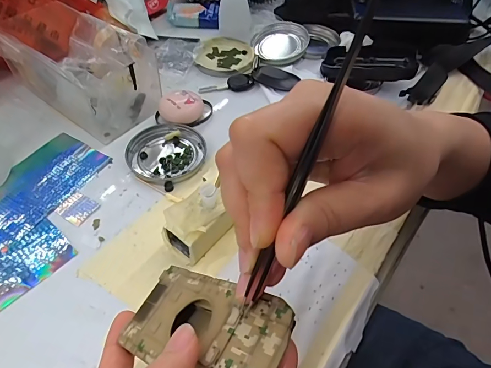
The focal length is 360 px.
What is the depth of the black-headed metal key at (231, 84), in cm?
43.8
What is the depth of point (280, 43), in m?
0.486
